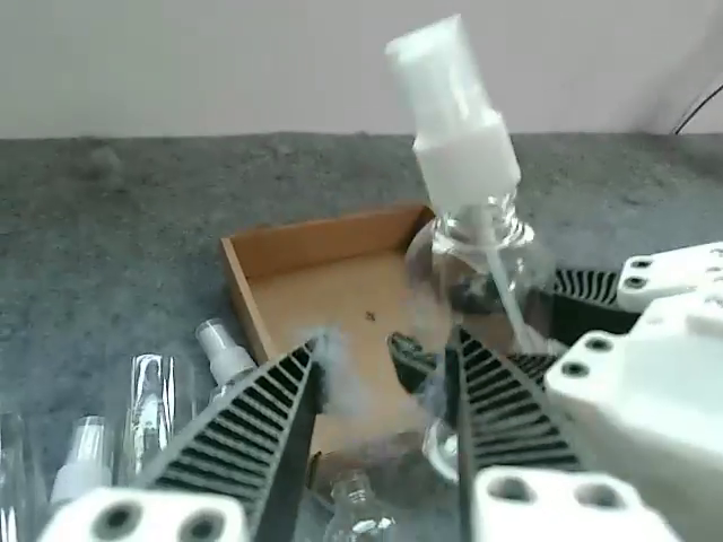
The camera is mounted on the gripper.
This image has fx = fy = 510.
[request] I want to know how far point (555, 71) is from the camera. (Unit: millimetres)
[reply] That's 542 mm.
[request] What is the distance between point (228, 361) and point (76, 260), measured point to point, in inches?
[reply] 5.3 in or so.
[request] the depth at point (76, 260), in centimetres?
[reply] 32.2 cm or so.
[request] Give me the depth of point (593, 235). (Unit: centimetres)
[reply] I'd say 41.8 cm.
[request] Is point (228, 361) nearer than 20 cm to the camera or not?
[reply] Nope.
